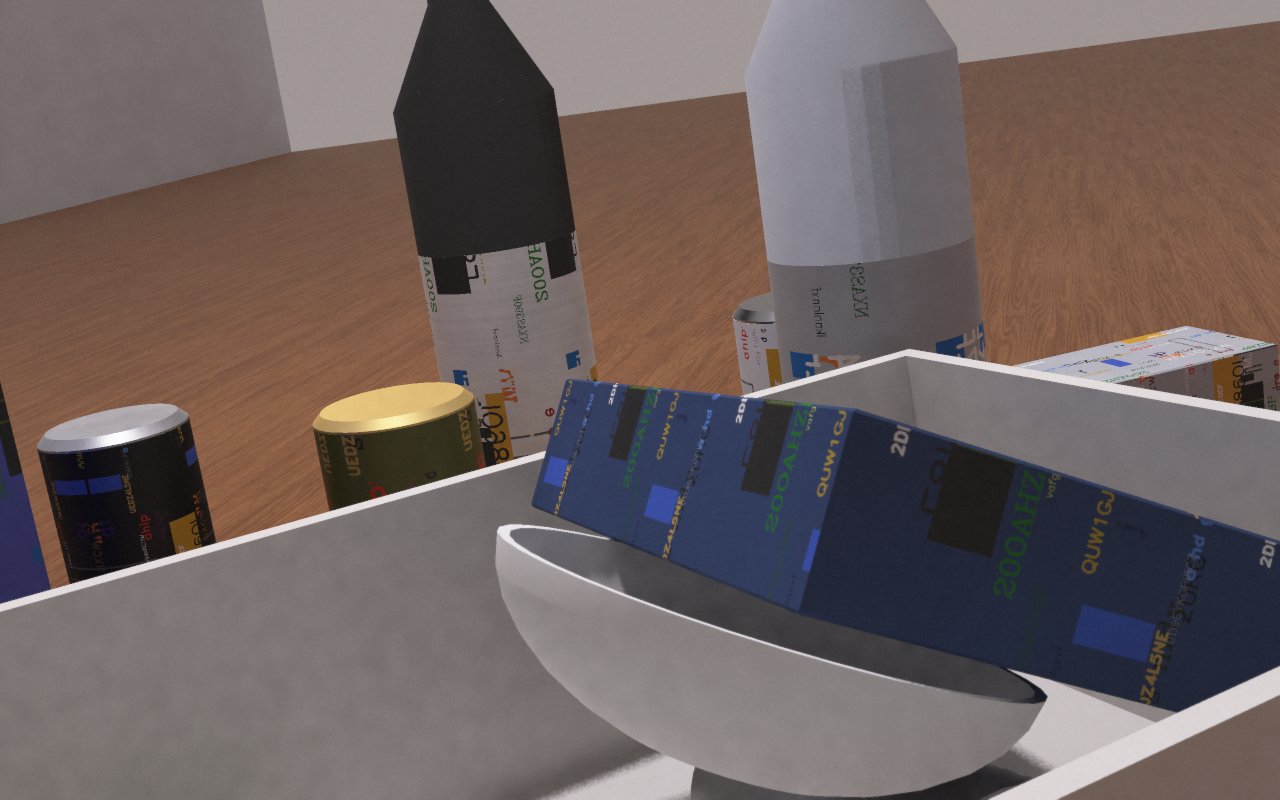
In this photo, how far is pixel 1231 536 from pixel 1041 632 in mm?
53

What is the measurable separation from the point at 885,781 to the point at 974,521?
0.197 feet

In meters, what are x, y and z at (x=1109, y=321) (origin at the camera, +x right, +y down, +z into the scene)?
(0.345, -0.058, 1.155)

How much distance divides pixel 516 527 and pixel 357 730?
0.533ft

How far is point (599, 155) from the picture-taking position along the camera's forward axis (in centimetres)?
336.1

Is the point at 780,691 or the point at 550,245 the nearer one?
the point at 780,691

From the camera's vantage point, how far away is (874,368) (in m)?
0.609

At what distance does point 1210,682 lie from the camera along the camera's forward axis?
35.2 centimetres

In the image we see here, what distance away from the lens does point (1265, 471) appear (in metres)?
0.473

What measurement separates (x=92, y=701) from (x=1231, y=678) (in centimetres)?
32.7

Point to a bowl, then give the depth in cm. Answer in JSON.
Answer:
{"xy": [748, 681], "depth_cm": 31.7}

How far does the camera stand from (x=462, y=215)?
2.705 feet

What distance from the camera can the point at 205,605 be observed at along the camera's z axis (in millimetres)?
493

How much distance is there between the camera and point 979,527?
331 millimetres

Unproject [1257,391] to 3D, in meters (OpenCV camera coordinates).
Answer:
(0.300, -0.004, 0.763)

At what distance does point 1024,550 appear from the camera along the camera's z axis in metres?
0.334

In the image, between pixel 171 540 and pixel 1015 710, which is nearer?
pixel 1015 710

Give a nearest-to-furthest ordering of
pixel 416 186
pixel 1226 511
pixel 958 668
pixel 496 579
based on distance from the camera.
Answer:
pixel 958 668 < pixel 1226 511 < pixel 496 579 < pixel 416 186
